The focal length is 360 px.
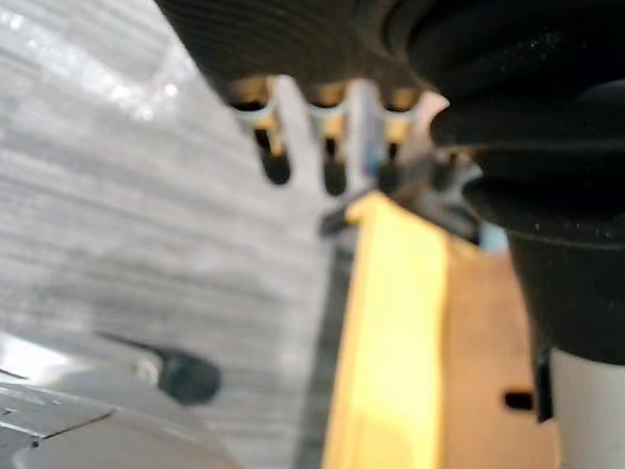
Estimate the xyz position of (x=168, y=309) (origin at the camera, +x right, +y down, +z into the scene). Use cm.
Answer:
(-21.1, 11.2, 54.8)

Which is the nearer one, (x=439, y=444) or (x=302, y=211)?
(x=439, y=444)

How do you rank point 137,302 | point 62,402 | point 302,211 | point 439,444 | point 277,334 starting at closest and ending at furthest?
1. point 62,402
2. point 439,444
3. point 137,302
4. point 277,334
5. point 302,211

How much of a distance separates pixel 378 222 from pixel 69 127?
0.46m

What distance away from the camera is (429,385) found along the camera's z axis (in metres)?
0.48

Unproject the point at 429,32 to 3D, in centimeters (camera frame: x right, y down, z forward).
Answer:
(2.0, -3.4, 6.1)

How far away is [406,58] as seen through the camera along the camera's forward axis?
72 millimetres

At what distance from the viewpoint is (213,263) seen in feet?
1.97

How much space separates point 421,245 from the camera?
1.802ft

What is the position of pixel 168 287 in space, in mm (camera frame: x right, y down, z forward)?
(-213, 80, 557)

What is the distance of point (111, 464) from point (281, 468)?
21.89 inches

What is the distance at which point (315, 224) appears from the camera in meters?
0.72

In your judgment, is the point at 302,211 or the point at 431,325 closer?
the point at 431,325

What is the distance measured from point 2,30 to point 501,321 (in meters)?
0.78

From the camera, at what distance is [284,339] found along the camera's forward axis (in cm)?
62.0

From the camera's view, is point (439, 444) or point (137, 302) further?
point (137, 302)

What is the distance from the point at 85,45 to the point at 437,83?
68.9 centimetres

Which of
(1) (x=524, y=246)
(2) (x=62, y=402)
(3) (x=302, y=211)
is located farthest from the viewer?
(3) (x=302, y=211)

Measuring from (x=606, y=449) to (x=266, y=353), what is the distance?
58.0cm

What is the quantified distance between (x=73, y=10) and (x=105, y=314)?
1.513ft

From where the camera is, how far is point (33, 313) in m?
0.47

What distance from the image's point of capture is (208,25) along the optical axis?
0.08 metres

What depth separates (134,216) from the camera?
562mm
